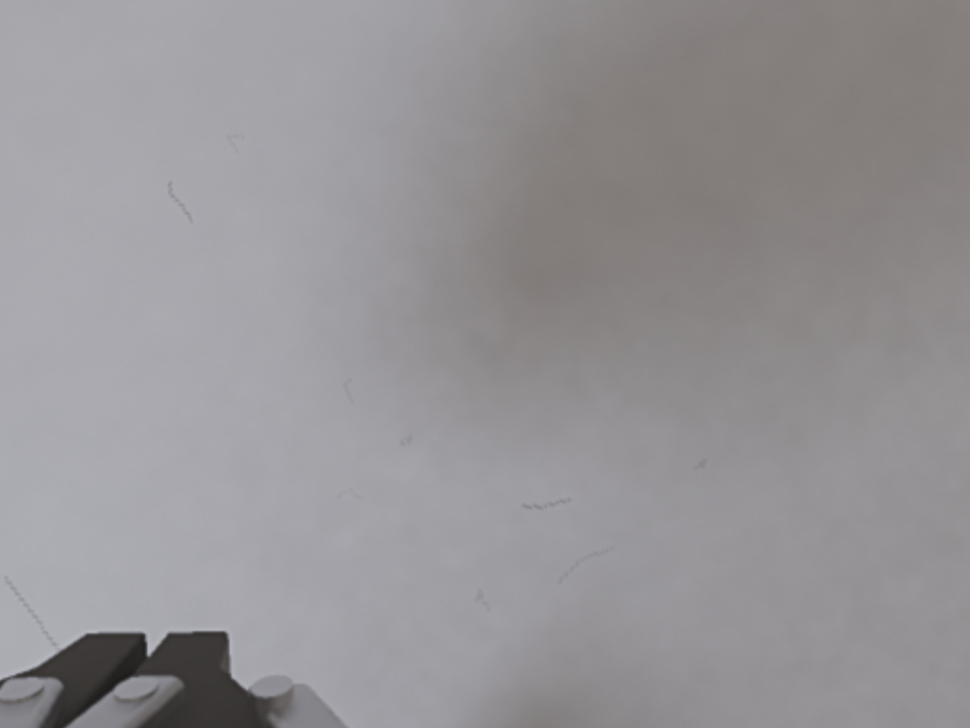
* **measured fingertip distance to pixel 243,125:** 5.6 inches.
